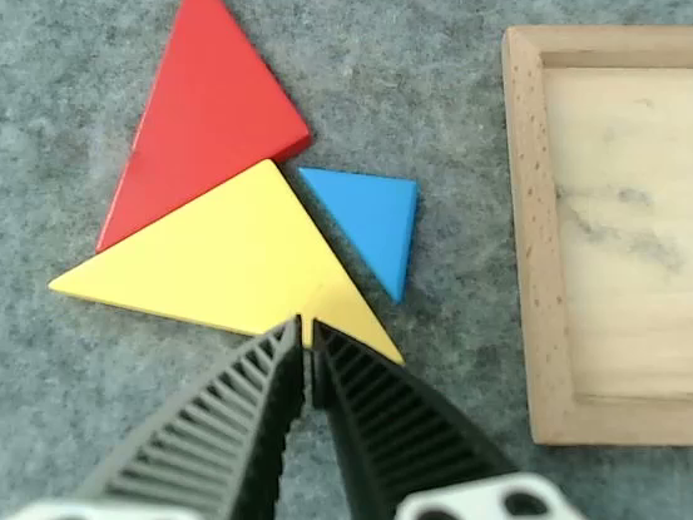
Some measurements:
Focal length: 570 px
how far between the yellow triangle at (222, 258) and the small blue triangle at (372, 212)
Answer: My estimate is 40 millimetres.
how far between the red triangle at (204, 108) and the spot at pixel (572, 436)
Answer: My estimate is 124 millimetres.
how far between the spot at pixel (510, 219) and the spot at pixel (607, 92)
Answer: My estimate is 46 millimetres.
how far between the spot at pixel (545, 436) and the spot at pixel (543, 343)
Answer: My estimate is 21 millimetres.
how far between the spot at pixel (434, 173) and the spot at pixel (453, 326)
Answer: My estimate is 41 millimetres.
Estimate how far from the lens the spot at pixel (572, 436) is.
Answer: About 135 millimetres.
depth of the small blue triangle at (372, 212)
Answer: It's roughly 146 millimetres from the lens.
Give the depth of the spot at pixel (543, 343) relative to the camera.
Answer: About 139 millimetres.
